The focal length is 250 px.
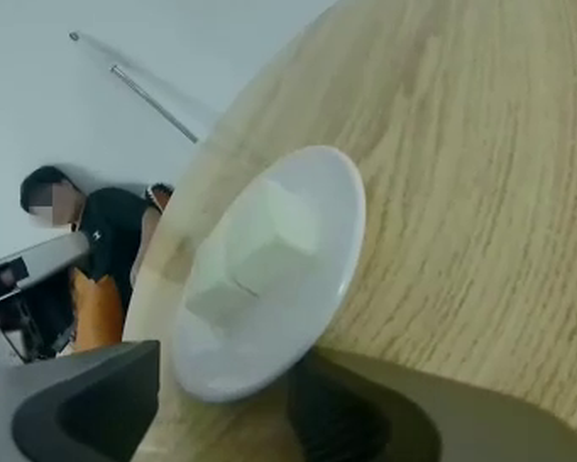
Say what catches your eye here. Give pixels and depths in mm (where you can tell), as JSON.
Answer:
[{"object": "food blocks", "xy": [254, 256]}, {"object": "plate", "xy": [324, 209], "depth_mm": 145}]

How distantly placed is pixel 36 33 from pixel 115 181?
630 millimetres

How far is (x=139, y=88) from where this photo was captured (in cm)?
60.3

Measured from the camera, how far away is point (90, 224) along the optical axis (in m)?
0.819

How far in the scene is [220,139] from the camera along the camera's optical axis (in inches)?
14.26

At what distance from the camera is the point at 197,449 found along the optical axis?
0.121 meters

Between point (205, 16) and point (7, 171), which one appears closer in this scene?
point (205, 16)

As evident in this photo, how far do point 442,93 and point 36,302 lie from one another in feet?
1.190

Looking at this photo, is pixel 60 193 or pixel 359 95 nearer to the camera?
pixel 359 95

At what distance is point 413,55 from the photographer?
0.506ft

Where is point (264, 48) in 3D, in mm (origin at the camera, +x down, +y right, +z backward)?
(-525, -46, -646)

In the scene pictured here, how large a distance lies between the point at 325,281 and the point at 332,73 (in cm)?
19.6

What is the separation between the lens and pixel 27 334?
0.518 feet

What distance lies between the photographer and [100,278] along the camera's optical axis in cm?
78.9

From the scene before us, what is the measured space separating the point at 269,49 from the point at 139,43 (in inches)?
15.02

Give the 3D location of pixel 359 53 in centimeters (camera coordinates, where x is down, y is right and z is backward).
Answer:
(-15.4, 6.9, -20.3)

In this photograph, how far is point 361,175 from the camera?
14.4 cm

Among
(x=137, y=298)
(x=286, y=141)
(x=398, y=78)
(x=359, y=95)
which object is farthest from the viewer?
(x=137, y=298)
